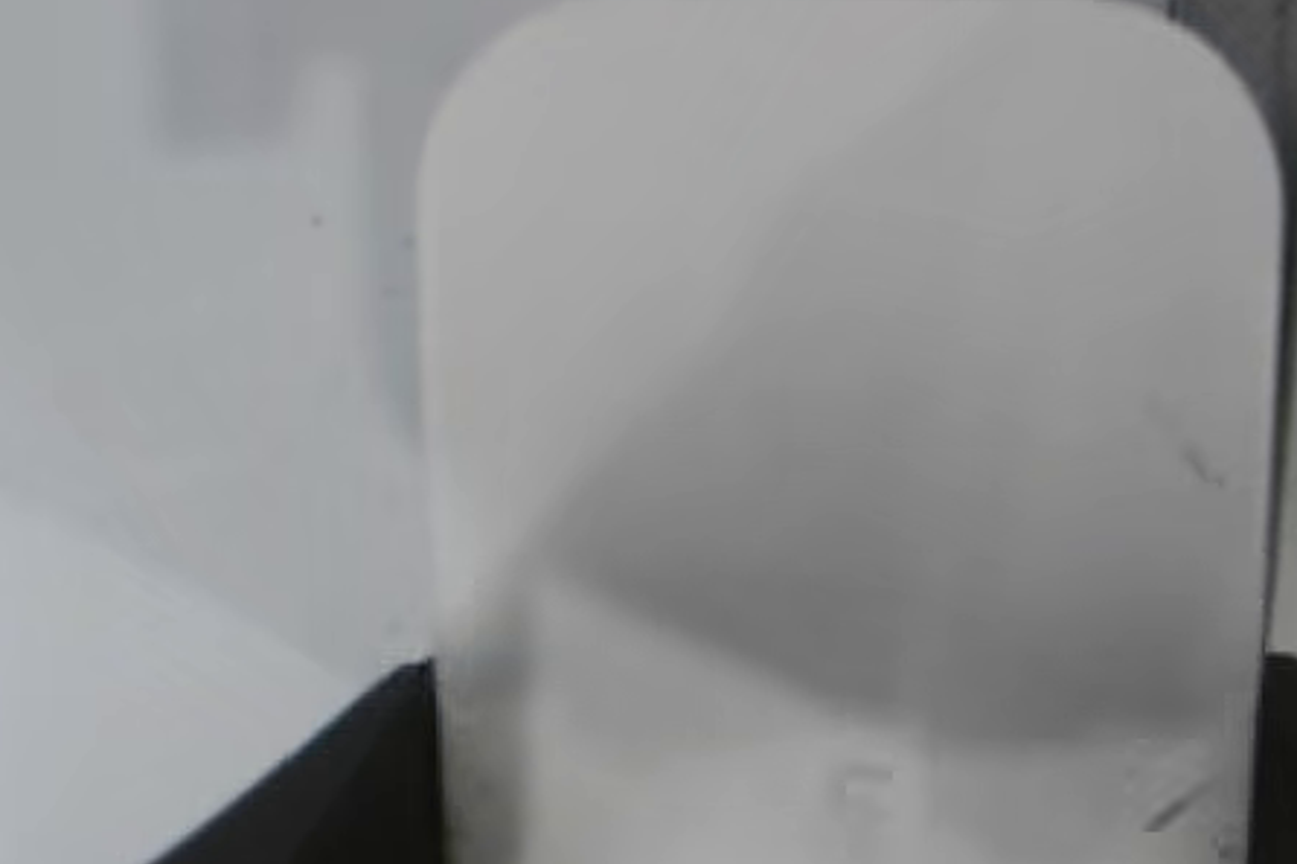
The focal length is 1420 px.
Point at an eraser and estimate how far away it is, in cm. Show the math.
Pixel: (850, 594)
Opposite edges: (440, 599), (1263, 599)
Span in pixels = 1263 - 440 = 823 px
Actual span ≈ 5.9 cm
Distance = focal length * actual span / span in pixels = 1420 * 5.9 / 823 = 10.2 cm
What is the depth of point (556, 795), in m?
0.105
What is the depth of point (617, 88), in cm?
9.8
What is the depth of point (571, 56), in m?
0.098
